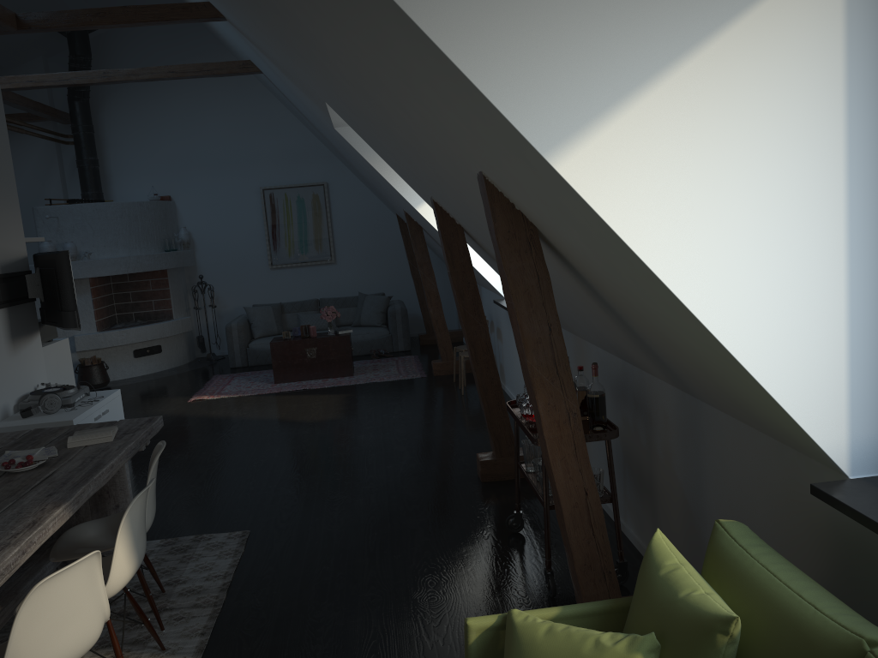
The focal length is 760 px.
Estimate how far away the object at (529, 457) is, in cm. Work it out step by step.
Endpoints: (526, 438), (533, 472)
Real span ≈ 17.7 cm
Apparent span = sqrt((533 - 526)^2 + (472 - 438)^2) = 35 px
Depth = focal length * real span / apparent span = 760 * 17.7 / 35 = 384.3 cm
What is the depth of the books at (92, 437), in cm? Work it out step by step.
Endpoints: (67, 440), (116, 432)
Real span ≈ 25.0 cm
Apparent span = sqrt((116 - 67)^2 + (440 - 432)^2) = 50 px
Depth = focal length * real span / apparent span = 760 * 25.0 / 50 = 380.0 cm
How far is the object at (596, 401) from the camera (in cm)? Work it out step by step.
Endpoints: (594, 362), (598, 431)
Real span ≈ 31.6 cm
Apparent span = sqrt((598 - 594)^2 + (431 - 362)^2) = 69 px
Depth = focal length * real span / apparent span = 760 * 31.6 / 69 = 348.1 cm
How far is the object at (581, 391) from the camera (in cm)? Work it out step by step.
Endpoints: (579, 365), (588, 417)
Real span ≈ 25.3 cm
Apparent span = sqrt((588 - 579)^2 + (417 - 365)^2) = 53 px
Depth = focal length * real span / apparent span = 760 * 25.3 / 53 = 362.8 cm
